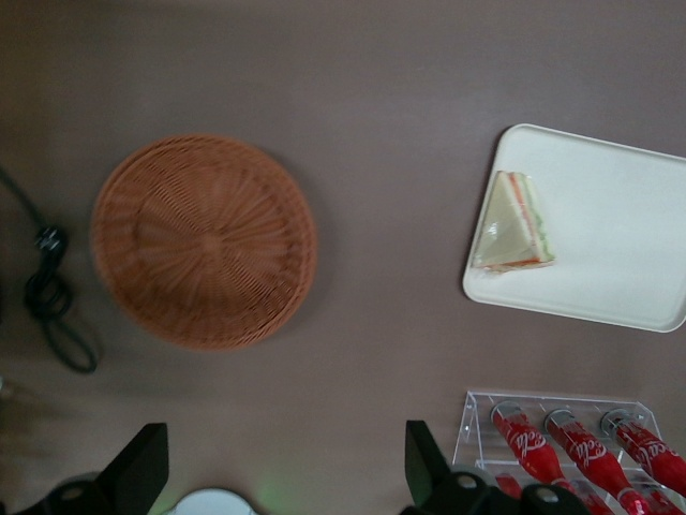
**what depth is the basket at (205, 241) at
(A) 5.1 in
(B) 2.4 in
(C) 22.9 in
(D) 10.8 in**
(C)

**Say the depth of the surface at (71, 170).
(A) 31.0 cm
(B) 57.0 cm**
(B)

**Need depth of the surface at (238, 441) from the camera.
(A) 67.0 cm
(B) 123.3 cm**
(A)

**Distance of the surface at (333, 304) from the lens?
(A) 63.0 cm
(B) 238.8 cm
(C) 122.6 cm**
(A)

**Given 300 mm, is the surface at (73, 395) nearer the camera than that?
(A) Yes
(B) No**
(B)

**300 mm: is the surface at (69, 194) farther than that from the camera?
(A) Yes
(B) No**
(A)

